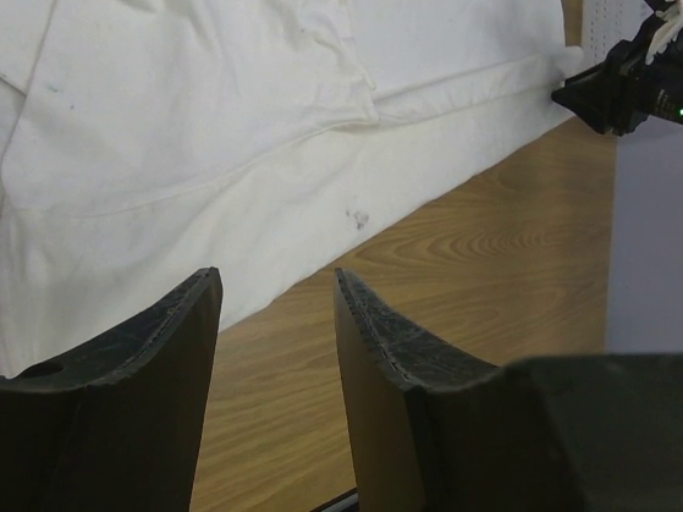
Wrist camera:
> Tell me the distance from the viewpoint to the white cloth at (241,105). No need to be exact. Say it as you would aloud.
twenty-seven centimetres
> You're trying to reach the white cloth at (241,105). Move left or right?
left
